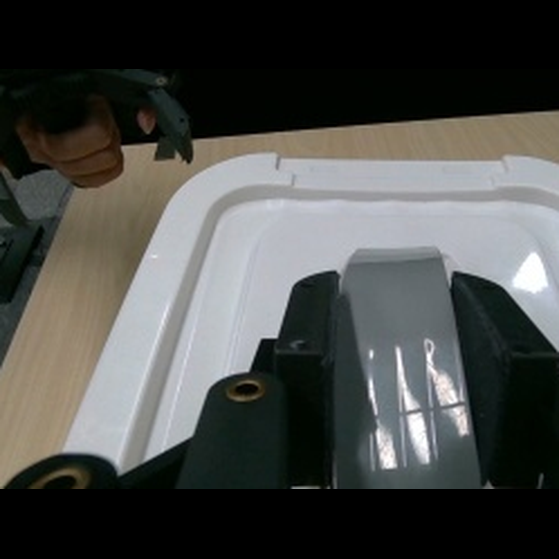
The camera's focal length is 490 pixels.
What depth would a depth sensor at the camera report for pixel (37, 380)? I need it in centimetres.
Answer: 36.0 centimeters
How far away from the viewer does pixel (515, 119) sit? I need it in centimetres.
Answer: 54.9 centimeters
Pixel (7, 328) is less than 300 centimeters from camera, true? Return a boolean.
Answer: true
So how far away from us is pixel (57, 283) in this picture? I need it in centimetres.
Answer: 42.7 centimeters
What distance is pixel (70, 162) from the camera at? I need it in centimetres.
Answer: 34.0 centimeters
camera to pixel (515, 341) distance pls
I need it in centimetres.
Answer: 6.8 centimeters
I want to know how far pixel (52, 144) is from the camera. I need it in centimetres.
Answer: 32.7 centimeters
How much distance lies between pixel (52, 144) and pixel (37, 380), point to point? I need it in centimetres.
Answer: 16.0 centimeters
